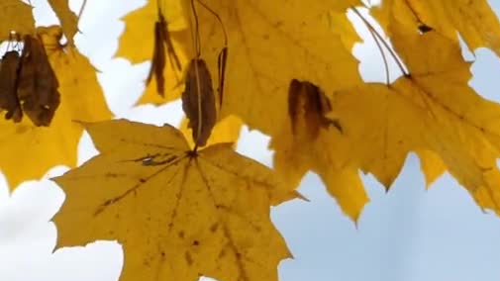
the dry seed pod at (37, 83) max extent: 4 centimetres
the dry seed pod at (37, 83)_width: 2 centimetres
